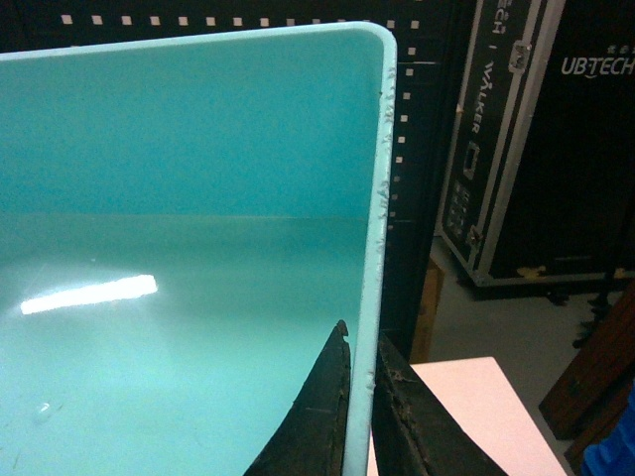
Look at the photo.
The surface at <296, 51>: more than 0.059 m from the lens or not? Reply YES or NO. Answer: YES
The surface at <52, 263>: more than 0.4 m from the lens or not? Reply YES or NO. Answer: NO
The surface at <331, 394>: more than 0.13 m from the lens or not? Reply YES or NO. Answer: NO
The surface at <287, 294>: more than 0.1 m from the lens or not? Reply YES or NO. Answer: YES
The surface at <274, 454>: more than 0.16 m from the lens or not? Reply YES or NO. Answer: NO
